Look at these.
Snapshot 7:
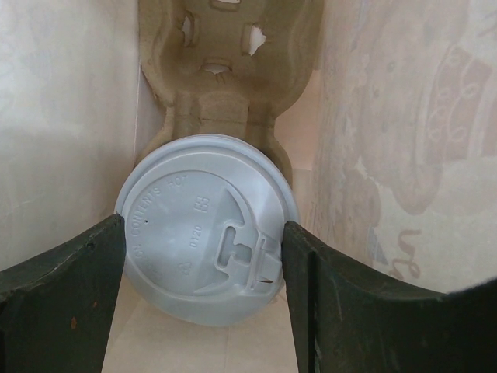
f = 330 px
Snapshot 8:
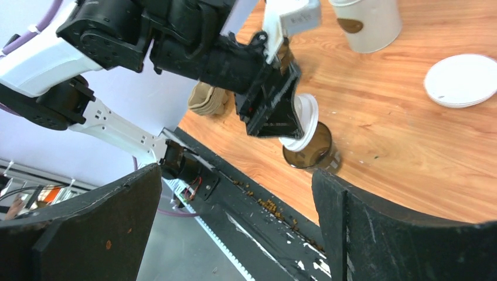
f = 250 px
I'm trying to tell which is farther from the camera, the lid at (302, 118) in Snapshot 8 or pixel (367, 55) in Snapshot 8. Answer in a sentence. Pixel (367, 55) in Snapshot 8 is further away.
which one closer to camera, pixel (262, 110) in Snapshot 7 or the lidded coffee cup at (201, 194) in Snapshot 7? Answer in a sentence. Pretty sure it's the lidded coffee cup at (201, 194) in Snapshot 7.
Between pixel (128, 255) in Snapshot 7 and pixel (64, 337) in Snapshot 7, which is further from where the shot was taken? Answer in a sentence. Pixel (128, 255) in Snapshot 7, it's more distant.
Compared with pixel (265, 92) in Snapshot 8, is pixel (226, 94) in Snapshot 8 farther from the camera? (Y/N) Y
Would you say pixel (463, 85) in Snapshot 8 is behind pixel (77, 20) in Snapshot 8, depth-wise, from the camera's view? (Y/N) Y
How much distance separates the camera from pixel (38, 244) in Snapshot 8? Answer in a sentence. The depth is 6.2 cm.
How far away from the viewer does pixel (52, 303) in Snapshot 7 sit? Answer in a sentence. The camera is 7.9 cm from pixel (52, 303) in Snapshot 7.
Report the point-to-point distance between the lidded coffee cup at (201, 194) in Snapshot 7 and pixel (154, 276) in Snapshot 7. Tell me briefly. Around 4.2 cm.
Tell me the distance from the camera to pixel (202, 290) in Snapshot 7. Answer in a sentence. It's about 14.4 cm away.
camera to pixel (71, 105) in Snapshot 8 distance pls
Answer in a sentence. The camera is 40.6 cm from pixel (71, 105) in Snapshot 8.
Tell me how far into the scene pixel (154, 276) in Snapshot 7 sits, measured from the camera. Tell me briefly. Estimated at 14.1 cm.
